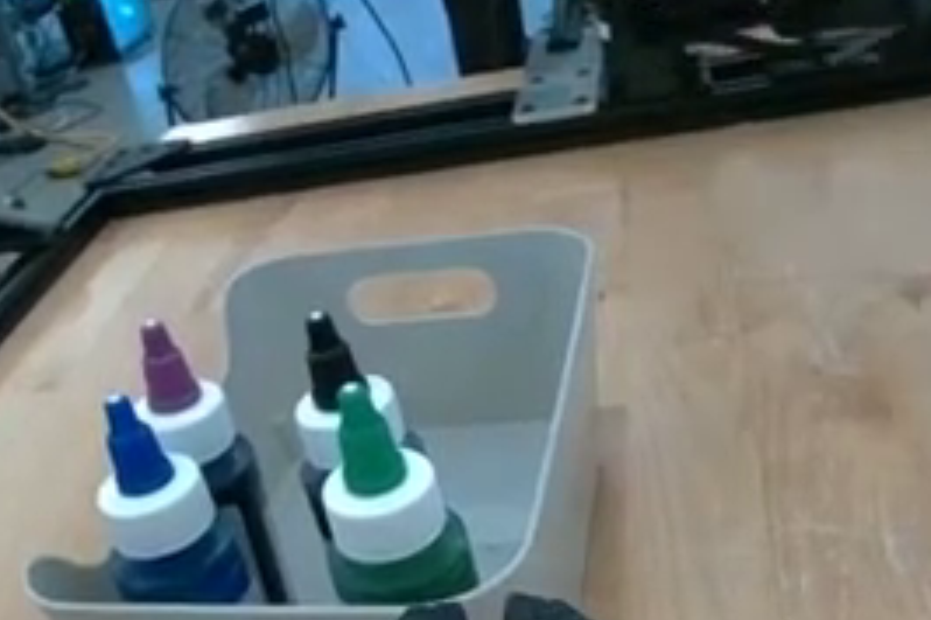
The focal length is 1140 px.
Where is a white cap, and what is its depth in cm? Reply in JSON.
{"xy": [386, 523], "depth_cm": 26.2}
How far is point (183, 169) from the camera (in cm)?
82.4
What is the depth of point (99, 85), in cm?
421.1
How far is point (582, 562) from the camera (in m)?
0.382
